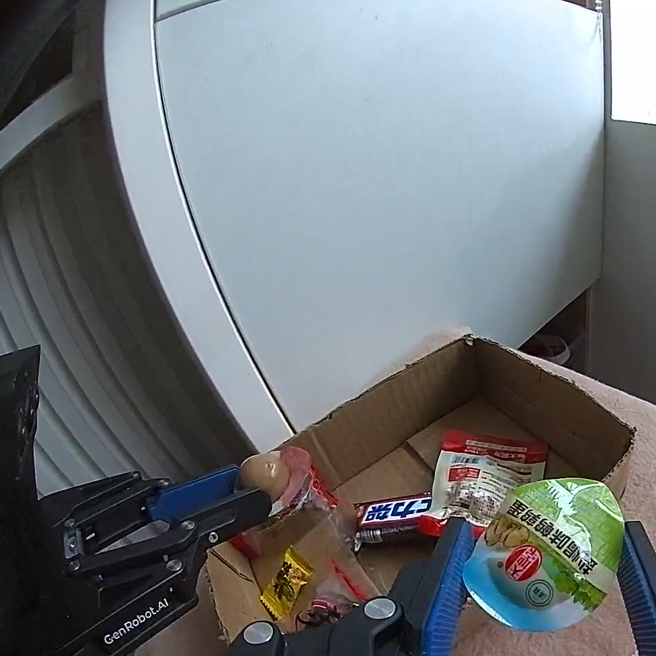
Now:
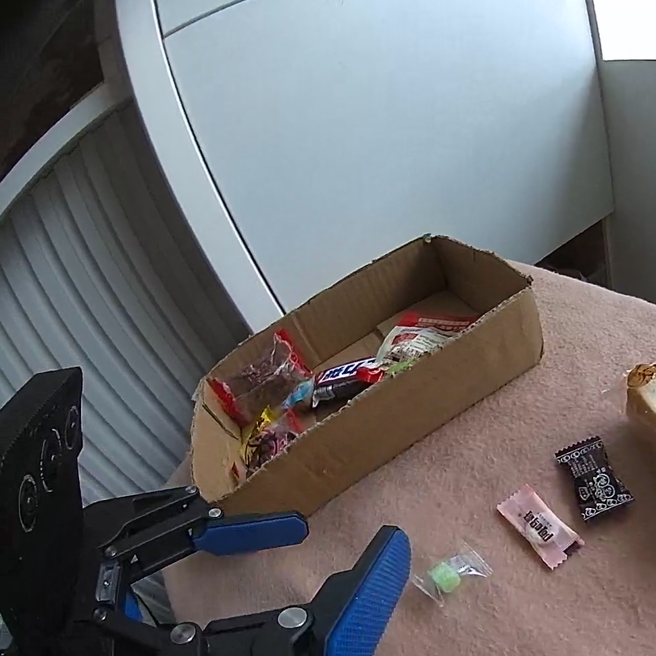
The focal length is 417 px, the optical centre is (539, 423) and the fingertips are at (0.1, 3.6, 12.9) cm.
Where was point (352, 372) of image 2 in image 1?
[405, 515]
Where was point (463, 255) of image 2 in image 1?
[520, 370]
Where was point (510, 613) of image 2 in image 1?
out of view
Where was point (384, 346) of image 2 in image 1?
[438, 481]
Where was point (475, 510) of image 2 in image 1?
out of view
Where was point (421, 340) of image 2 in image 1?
[488, 478]
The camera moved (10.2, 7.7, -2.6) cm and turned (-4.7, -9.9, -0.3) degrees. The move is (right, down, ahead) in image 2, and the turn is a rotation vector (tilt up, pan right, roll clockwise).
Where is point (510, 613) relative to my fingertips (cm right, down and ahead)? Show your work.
Match in image 1: out of view, so can't triangulate
Estimated depth ≈ 18.8 cm
Right of the camera ≈ -1.4 cm
Down from the camera ≈ 9.3 cm
Offset = (right, down, depth) − fingertips = (-1.4, 9.3, 18.8) − (0.1, 3.6, 12.9) = (-1.5, 5.7, 5.9) cm
Would the fingertips close on that exact spot? no
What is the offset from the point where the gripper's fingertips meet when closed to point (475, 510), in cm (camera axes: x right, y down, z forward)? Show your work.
Match in image 1: out of view, so can't triangulate
Estimated depth ≈ 23.1 cm
Right of the camera = (x − centre x) × depth / focal length = (475 − 539) × 23.1 / 417 = -3.5 cm
Down from the camera = (y − centre y) × depth / focal length = (510 − 423) × 23.1 / 417 = 4.8 cm
Offset = (right, down, depth) − fingertips = (-3.5, 4.8, 23.1) − (0.1, 3.6, 12.9) = (-3.6, 1.2, 10.2) cm
Would the fingertips close on that exact spot? no
